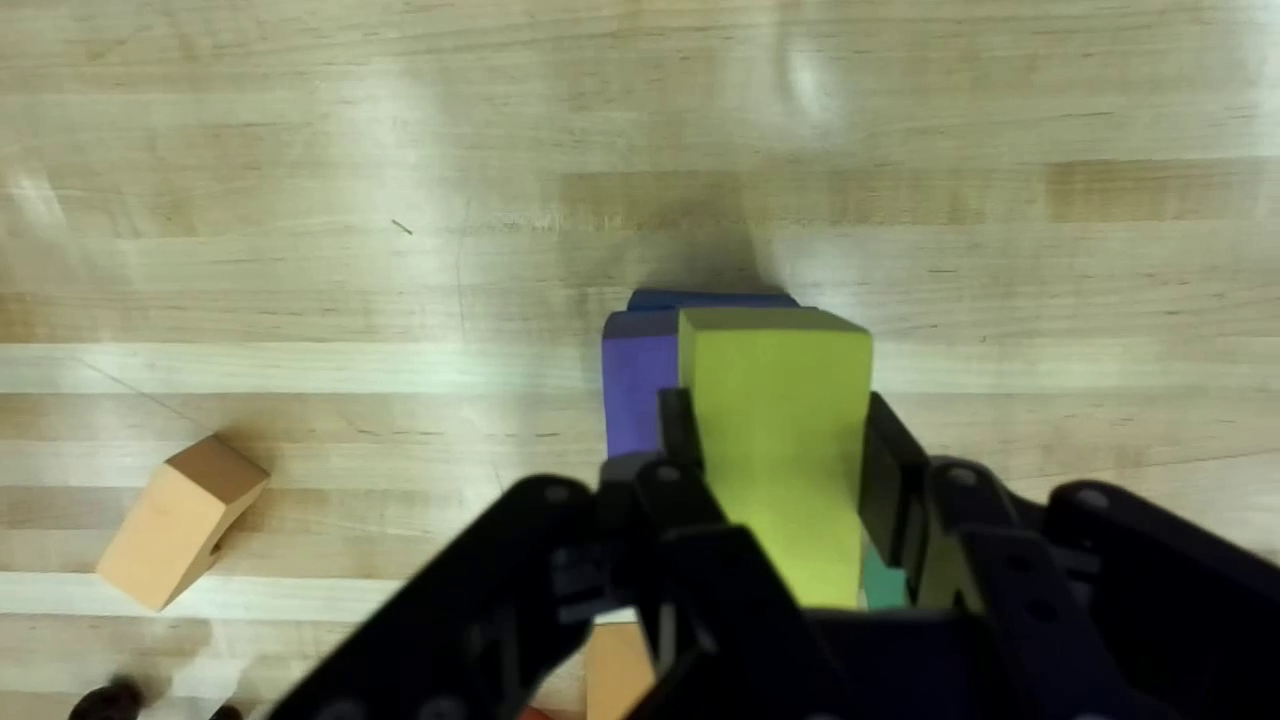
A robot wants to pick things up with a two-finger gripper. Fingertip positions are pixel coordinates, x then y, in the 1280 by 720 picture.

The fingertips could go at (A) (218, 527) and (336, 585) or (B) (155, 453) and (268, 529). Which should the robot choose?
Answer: B

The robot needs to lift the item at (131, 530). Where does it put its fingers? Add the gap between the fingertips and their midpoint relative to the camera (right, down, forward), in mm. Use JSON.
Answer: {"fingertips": [[137, 477], [252, 556]], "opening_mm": 70, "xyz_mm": [-231, 82, 382]}

